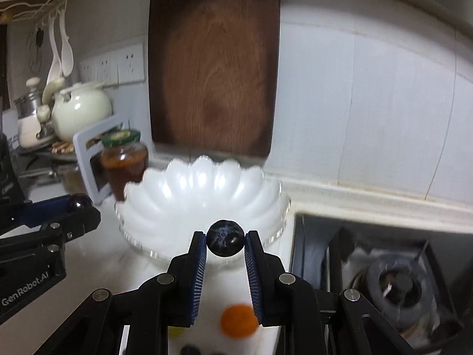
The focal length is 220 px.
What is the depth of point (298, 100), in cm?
37.6
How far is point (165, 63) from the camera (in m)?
0.389
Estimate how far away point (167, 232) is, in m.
0.359
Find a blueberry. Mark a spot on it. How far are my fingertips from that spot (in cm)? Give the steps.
Where the fingertips would meet: at (226, 238), depth ≈ 12.9 cm
Blueberry: at (225, 238), depth ≈ 12.0 cm
Forward = object depth − fingertip depth = 12.0 − 12.9 = -0.9 cm
Right of the fingertips ≈ -0.1 cm
Down from the fingertips ≈ -0.3 cm
Total distance = √(forward² + right² + down²) = √((-0.9)² + (-0.1)² + (-0.3)²) = 1.0 cm
